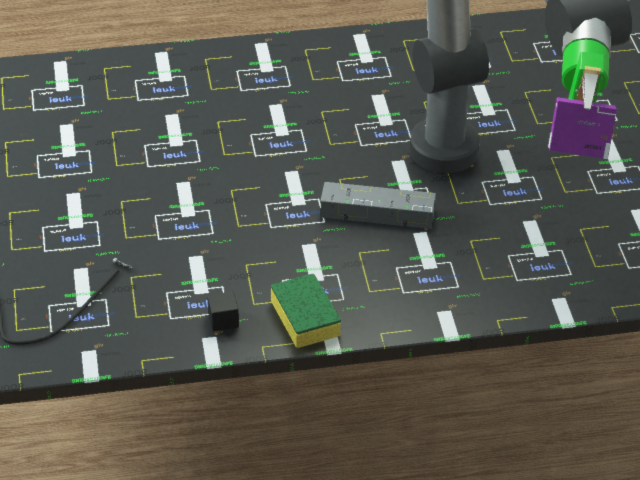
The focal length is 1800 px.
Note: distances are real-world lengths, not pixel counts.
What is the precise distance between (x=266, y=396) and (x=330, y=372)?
0.14 meters

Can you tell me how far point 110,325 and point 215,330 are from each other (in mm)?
158

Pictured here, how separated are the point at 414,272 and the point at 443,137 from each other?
0.27m

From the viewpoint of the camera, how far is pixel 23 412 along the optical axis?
3395 millimetres

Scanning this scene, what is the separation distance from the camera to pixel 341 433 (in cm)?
336.4

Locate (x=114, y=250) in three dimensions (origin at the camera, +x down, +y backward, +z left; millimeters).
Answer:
(16, -2817, 322)

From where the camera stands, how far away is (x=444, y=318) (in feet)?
8.90

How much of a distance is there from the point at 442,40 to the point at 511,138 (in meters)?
0.28

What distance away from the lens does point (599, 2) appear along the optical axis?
255.4 cm

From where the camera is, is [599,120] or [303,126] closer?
[599,120]

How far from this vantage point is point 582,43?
8.255 feet

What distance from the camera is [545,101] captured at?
10.182ft

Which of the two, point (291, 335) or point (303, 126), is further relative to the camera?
point (303, 126)

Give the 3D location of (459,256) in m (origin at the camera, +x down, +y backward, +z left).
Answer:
(0.026, -2.814, -0.218)

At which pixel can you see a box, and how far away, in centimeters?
[377,205], 284.6 centimeters

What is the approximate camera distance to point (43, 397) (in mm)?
2618

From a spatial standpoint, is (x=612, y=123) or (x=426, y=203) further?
(x=426, y=203)

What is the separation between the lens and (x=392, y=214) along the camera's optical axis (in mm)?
2850
